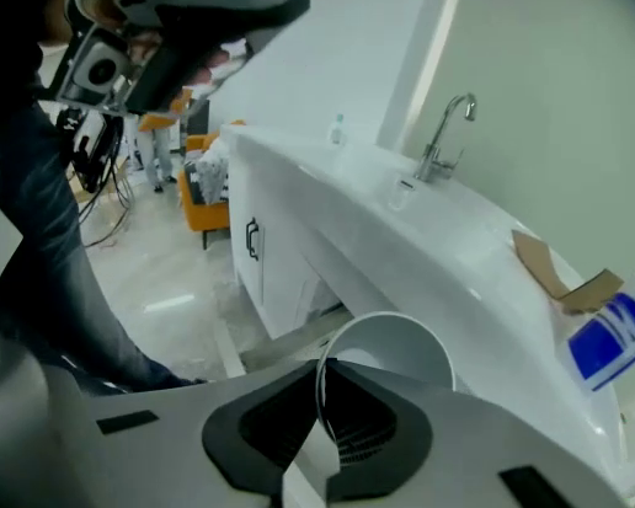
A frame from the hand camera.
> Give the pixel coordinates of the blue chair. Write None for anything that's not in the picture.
None
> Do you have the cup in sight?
Yes.
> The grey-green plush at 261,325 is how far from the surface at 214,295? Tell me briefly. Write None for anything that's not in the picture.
None
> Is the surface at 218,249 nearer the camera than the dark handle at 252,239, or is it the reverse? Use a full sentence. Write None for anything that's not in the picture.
Of the two, the surface at 218,249 and the dark handle at 252,239, the one nearest the camera is the dark handle at 252,239.
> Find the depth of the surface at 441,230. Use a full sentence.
The surface at 441,230 lies at roughly 16 inches from the camera.
